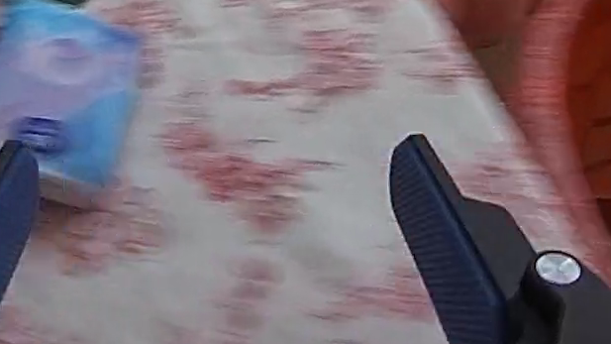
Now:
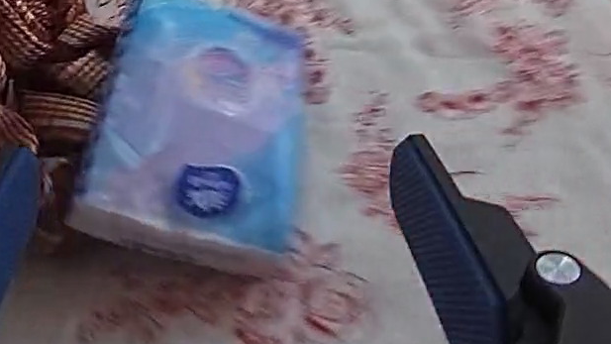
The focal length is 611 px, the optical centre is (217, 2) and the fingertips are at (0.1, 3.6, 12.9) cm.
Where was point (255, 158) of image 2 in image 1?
[80, 116]
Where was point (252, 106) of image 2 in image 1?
[84, 80]
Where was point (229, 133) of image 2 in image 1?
[62, 97]
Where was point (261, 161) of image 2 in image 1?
[85, 118]
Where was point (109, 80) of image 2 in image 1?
out of view
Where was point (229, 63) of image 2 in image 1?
[73, 50]
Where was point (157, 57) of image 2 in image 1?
[16, 42]
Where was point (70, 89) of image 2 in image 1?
out of view
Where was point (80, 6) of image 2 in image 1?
out of view
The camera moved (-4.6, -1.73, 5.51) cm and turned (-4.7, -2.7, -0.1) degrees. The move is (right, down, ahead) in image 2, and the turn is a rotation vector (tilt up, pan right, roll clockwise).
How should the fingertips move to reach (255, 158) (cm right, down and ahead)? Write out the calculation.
Same point in image 1: (80, 116)
Lens distortion: small
Corrected for the turn = (80, 116) rotated by (4.7, 2.7, 0.1) degrees = (111, 64)
Disparity in x = 111 - 255 = -144 px
Pixels from centre = 111 - 217 = -106 px
Depth = (focal length * move right - pixels from centre * move ahead) / disparity = (611 * (-4.6) - (-106) * 5.51) / (-144) = (-2810.6 - (-584.06)) / (-144) = -2226.54 / (-144) = 15.5 cm
Right of the camera = (x - centre x) * depth / focal length = (255 - 217) * 15.5 / 611 = 1.0 cm
Down from the camera = (y - centre y) * depth / focal length = (158 - 2) * 15.5 / 611 = 4.0 cm
Offset = (right, down, depth) - fingertips = (1.0, 4.0, 15.5) - (0.1, 3.6, 12.9) = (0.9, 0.4, 2.6) cm
Between the fingers? no
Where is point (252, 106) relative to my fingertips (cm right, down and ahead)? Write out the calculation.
Same point in image 1: (84, 80)
Lens distortion: small
Corrected for the turn = (84, 80) rotated by (4.7, 2.7, 0.1) degrees = (115, 29)
Disparity in x = 115 - 252 = -137 px
Pixels from centre = 115 - 217 = -102 px
Depth = (focal length * move right - pixels from centre * move ahead) / disparity = (611 * (-4.6) - (-102) * 5.51) / (-137) = (-2810.6 - (-562.02)) / (-137) = -2248.58 / (-137) = 16.4 cm
Right of the camera = (x - centre x) * depth / focal length = (252 - 217) * 16.4 / 611 = 0.9 cm
Down from the camera = (y - centre y) * depth / focal length = (106 - 2) * 16.4 / 611 = 2.8 cm
Offset = (right, down, depth) - fingertips = (0.9, 2.8, 16.4) - (0.1, 3.6, 12.9) = (0.8, -0.8, 3.5) cm
Between the fingers? no
